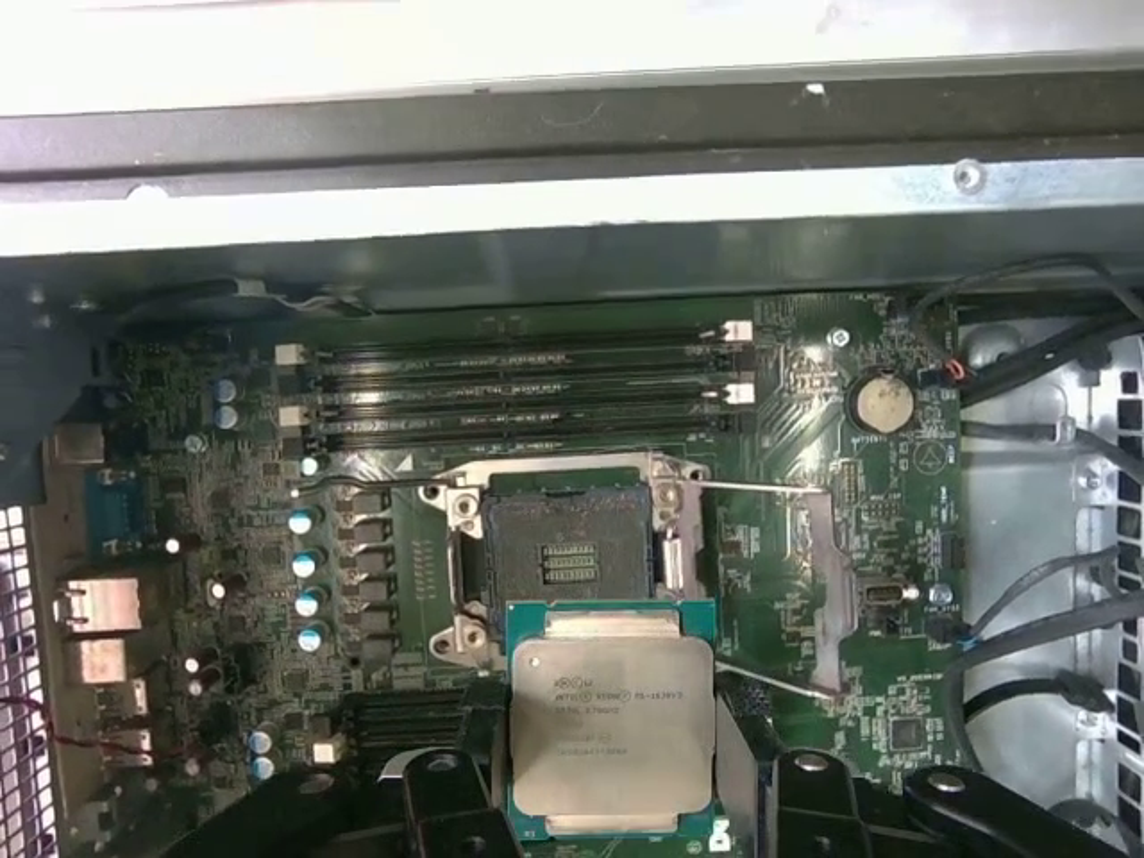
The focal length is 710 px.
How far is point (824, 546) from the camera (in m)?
0.257
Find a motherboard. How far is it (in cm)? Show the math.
Position in the image: (331, 501)
Edge pixels: (83, 600), (960, 566)
Apparent size = √((960 − 83)² + (600 − 566)²) = 878 px
True size ≈ 29.7 cm
Distance = focal length × true size / apparent size = 710 × 29.7 / 878 = 24.0 cm
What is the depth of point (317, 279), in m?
0.212
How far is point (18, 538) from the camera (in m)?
0.211
